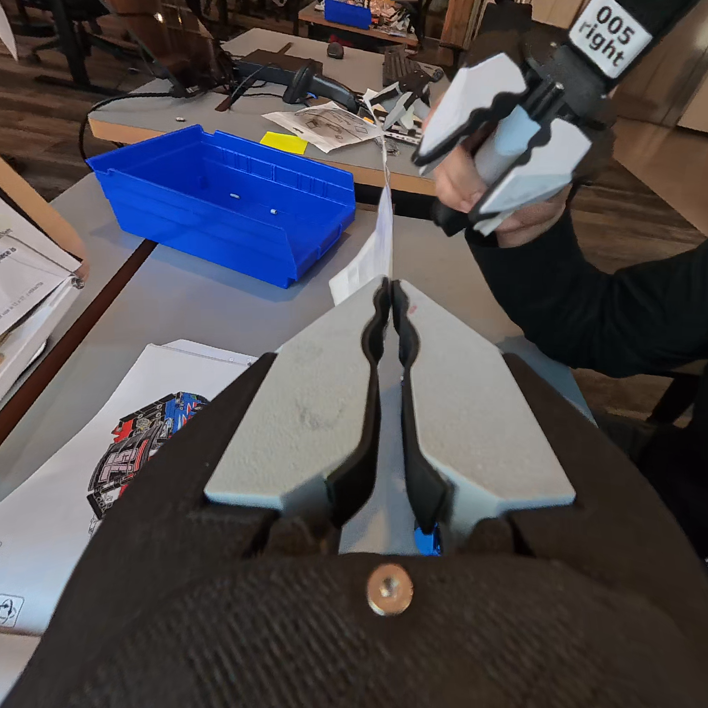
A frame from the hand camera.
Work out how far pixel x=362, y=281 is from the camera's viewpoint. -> 15.4 cm.
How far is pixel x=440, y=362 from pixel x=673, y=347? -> roughly 40.7 cm
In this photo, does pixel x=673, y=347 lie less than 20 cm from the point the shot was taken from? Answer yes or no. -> No
